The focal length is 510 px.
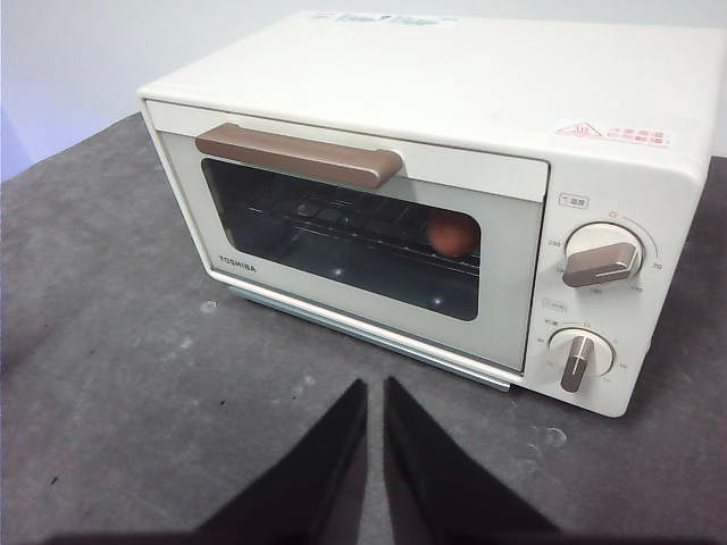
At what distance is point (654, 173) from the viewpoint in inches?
8.86

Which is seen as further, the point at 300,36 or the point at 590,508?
the point at 300,36

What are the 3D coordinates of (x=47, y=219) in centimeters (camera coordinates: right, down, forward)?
(-40.5, -6.4, 64.0)

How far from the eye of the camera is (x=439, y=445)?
88 mm

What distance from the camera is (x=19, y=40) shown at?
1.07 m

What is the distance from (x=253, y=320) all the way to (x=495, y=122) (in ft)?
0.95

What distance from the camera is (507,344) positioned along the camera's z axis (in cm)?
33.9

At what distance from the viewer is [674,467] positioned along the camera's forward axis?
326 mm

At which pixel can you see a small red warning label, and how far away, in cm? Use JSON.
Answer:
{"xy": [612, 133], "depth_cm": 24.7}

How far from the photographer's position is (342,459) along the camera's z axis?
0.272 feet

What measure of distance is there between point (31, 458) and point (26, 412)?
48 mm

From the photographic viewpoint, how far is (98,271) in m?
0.55

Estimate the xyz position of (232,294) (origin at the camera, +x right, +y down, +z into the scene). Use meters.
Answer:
(-0.136, 0.023, 0.498)

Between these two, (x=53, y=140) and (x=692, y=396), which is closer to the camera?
(x=692, y=396)

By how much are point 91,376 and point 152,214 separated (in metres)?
0.25

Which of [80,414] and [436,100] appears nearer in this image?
[436,100]

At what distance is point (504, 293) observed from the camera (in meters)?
0.31

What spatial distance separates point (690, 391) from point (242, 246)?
36.7 cm
